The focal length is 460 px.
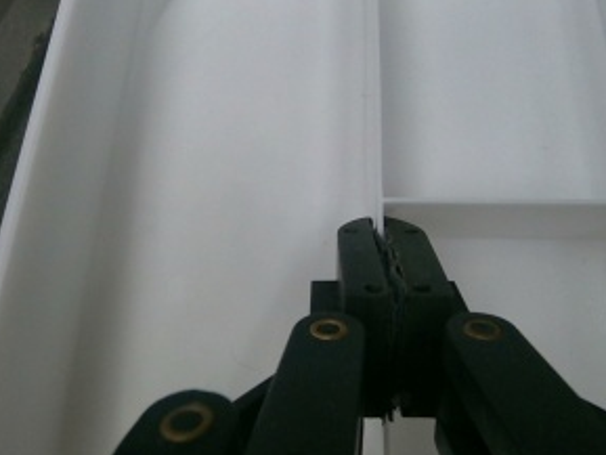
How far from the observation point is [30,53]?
138.4cm

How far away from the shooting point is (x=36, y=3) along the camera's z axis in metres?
1.444

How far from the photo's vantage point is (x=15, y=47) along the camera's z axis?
4.618 feet

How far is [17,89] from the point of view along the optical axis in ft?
4.441
